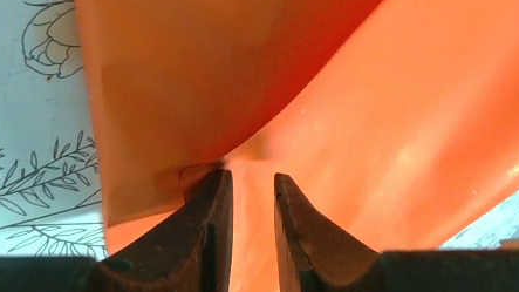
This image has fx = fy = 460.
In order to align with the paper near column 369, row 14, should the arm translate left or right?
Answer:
right
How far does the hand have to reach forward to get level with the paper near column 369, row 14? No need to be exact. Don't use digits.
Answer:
thirty millimetres
